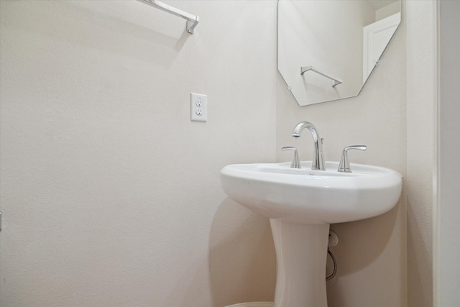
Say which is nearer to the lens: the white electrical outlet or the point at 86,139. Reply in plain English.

Pretty sure it's the point at 86,139.

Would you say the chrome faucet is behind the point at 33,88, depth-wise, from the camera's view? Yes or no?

yes

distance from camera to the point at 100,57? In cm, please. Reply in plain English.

I'd say 92.6 cm.

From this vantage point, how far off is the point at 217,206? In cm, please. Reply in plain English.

The point at 217,206 sits about 118.3 cm away.

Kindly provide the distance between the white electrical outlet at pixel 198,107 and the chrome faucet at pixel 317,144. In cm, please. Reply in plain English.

Close to 50.5 cm.

